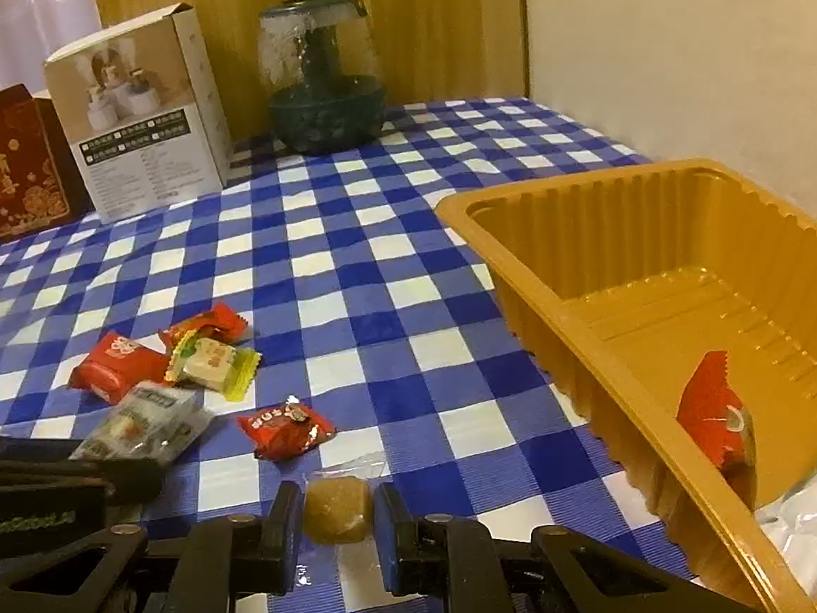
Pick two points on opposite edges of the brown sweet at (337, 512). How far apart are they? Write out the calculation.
Physical span ≈ 1.7 cm
Endpoints: (337, 477), (337, 543)
Span in pixels = 543 - 477 = 66 px
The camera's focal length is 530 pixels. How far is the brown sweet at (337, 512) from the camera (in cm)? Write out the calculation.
Depth = focal length · physical span / span in pixels = 530 · 1.7 / 66 = 13.7 cm
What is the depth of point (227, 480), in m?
0.224
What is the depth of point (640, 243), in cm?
27.0
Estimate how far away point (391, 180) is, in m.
0.436
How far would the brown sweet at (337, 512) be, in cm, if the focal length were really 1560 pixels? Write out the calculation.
Depth = focal length · physical span / span in pixels = 1560 · 1.7 / 66 = 40.2 cm
